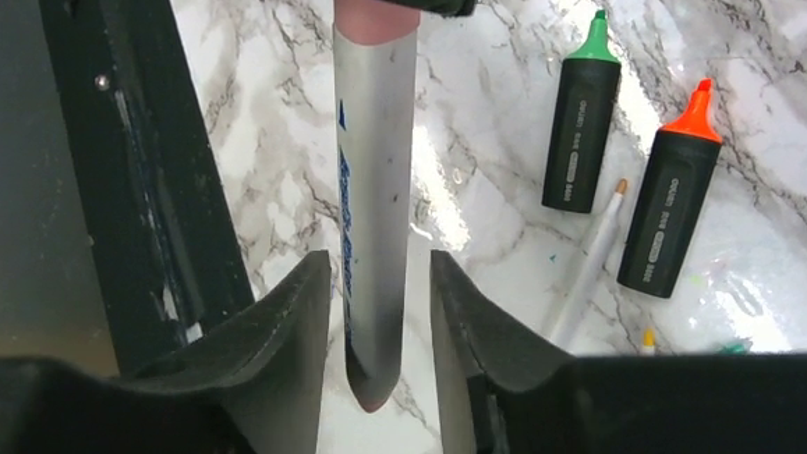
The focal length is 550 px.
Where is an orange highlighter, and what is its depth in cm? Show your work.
Position in the image: (685, 153)
Opposite edges: (641, 292), (707, 80)
Size in the image = sqrt((707 - 641)**2 + (292 - 80)**2) = 222 px
Physical size ~ 9.9 cm
Depth = focal length * physical size / size in the image = 550 * 9.9 / 222 = 24.5 cm
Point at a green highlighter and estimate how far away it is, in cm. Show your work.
Position in the image: (591, 71)
Opposite edges: (567, 211), (601, 10)
Size in the image = sqrt((601 - 567)**2 + (211 - 10)**2) = 204 px
Physical size ~ 9.9 cm
Depth = focal length * physical size / size in the image = 550 * 9.9 / 204 = 26.7 cm
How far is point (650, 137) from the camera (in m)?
0.260
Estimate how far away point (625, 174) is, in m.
0.262
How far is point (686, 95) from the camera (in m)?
0.255
